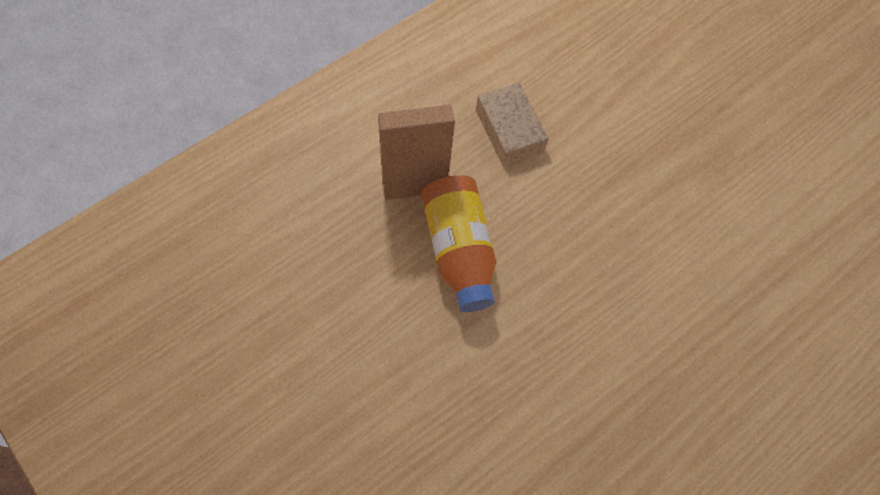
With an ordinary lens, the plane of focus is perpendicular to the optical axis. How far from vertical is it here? Approximately 68 deg
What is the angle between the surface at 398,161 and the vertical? Approximately 0 deg
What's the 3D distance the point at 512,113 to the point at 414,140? Approximately 137mm
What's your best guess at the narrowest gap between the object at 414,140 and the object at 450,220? Approximately 9mm
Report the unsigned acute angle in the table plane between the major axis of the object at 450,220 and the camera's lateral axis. Approximately 78 deg
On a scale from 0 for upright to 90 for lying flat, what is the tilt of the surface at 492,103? Approximately 89 deg
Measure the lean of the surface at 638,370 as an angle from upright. Approximately 90 deg
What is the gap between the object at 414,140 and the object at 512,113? Approximately 55mm
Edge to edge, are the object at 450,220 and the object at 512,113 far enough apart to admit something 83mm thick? No
